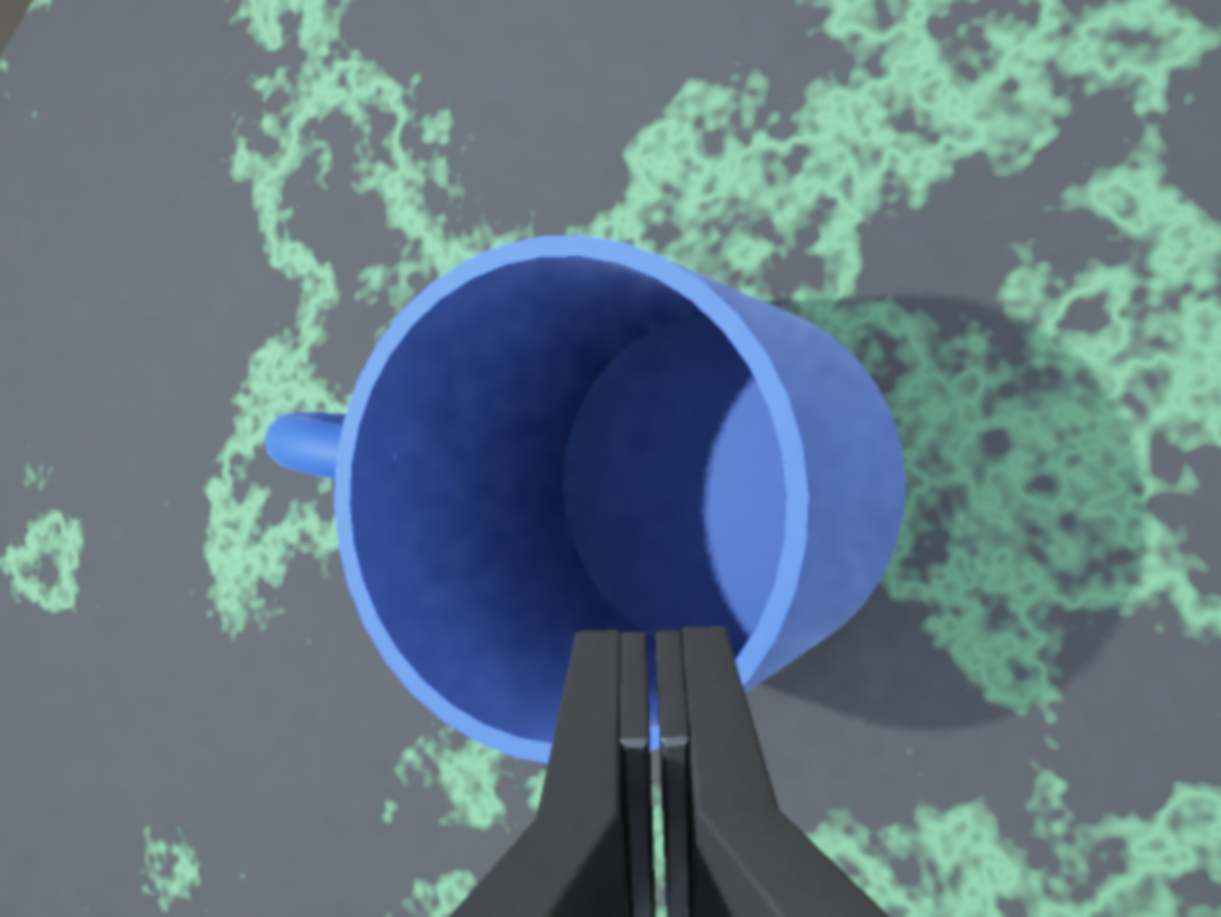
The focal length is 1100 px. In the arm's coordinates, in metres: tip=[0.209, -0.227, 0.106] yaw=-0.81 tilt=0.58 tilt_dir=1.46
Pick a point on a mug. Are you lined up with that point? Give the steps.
Mug: at (597, 478)
Going straight down, the gripper lands at: (883, 579)
Gap right in the picture: about -0.061 m
Gap up in the picture: about 0.023 m
Picture right, in the arm's axes = (cos(yaw), sin(yaw)) = (cos(-0.81), sin(-0.81)) = (0.689, -0.724)
Picture up, in the arm's axes = (-sin(yaw), cos(yaw)) = (0.724, 0.689)
Move = gap right * picture right + gap up * picture up = -0.061 * (0.689, -0.724) + 0.023 * (0.724, 0.689) = (-0.025, 0.060) m
Goal = tip + move = (0.209, -0.227) + (-0.025, 0.060) = (0.184, -0.167) m
Length of the move = sqrt((-0.025)^2 + 0.060^2) = 0.065 m
Lined up (within 0.02 m)? 0.065 >= 0.02, so no
